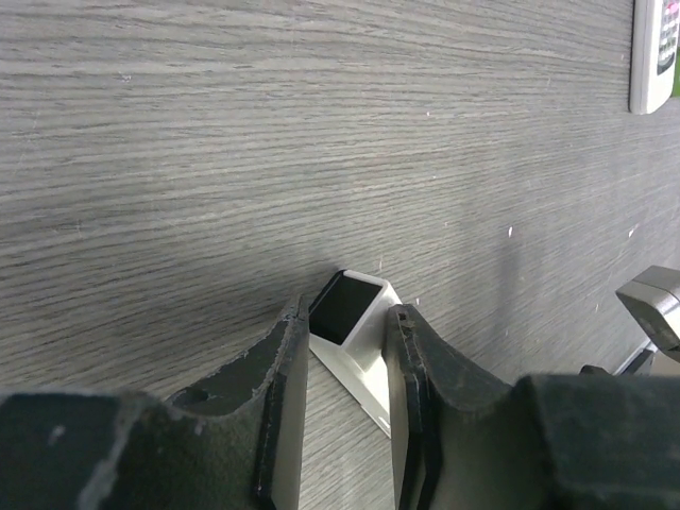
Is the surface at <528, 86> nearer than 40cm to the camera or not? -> Yep
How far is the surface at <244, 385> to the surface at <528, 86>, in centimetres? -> Roughly 21.5cm in a straight line.
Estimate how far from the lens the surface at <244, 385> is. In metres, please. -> Looks like 0.081m.
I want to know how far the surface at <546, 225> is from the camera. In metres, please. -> The camera is 0.275m from the surface at <546, 225>.
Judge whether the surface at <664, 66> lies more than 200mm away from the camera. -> Yep
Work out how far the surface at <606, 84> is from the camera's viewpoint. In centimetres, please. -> Estimated at 29.7cm.
